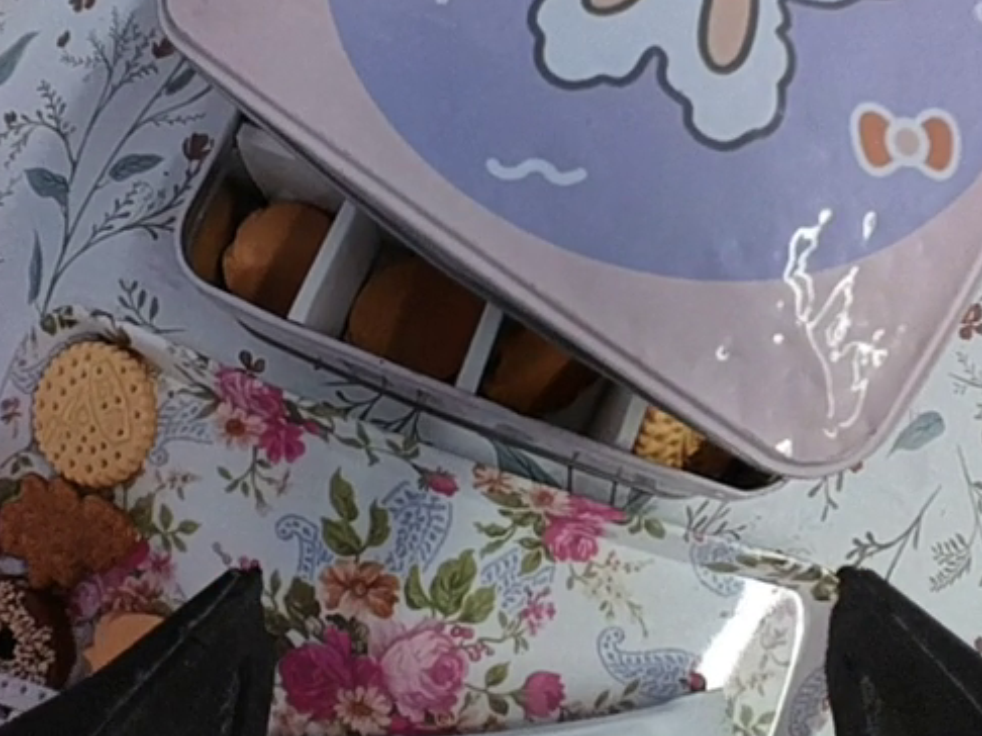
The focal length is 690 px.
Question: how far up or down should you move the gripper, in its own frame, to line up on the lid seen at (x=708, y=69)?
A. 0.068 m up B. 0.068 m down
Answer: A

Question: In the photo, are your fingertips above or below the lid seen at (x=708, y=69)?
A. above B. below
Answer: B

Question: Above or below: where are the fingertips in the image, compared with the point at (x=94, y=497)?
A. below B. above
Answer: A

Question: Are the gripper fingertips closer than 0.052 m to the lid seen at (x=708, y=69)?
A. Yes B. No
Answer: B

